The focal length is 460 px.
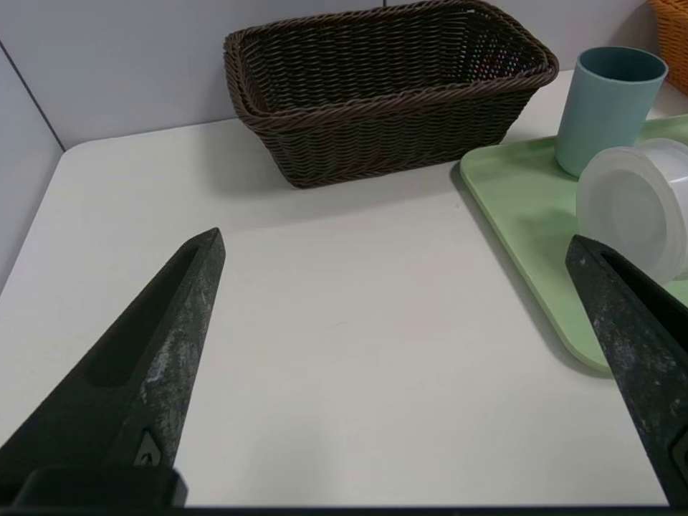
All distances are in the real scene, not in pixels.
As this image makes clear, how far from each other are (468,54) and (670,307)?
1.686 ft

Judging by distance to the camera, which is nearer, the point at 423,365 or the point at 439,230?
the point at 423,365

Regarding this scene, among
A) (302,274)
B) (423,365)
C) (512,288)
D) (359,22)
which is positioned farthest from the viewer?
(359,22)

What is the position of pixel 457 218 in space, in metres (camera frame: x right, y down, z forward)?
(0.105, -0.036, 0.421)

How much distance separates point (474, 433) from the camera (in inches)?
11.12

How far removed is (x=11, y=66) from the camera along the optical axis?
489 mm

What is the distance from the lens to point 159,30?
49.3cm

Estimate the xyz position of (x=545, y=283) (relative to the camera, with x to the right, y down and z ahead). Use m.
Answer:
(0.158, 0.020, 0.356)

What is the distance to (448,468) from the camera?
26.9cm

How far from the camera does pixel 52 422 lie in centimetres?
6.8

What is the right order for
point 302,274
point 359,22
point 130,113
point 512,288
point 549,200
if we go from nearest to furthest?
point 512,288, point 302,274, point 549,200, point 359,22, point 130,113

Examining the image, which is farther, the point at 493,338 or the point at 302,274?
the point at 302,274

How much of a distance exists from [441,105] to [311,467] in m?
0.301

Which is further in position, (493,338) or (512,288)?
(512,288)

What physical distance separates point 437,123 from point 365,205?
0.101 m

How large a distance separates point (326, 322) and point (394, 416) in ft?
0.294

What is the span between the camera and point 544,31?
0.567 m

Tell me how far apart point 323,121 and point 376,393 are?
0.705 feet

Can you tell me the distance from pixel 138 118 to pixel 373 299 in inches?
15.24

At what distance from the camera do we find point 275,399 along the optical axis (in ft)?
1.017

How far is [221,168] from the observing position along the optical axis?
1.659 ft

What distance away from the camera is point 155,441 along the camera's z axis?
3.11 inches

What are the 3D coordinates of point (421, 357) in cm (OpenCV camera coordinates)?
(5.5, 7.0, 32.3)
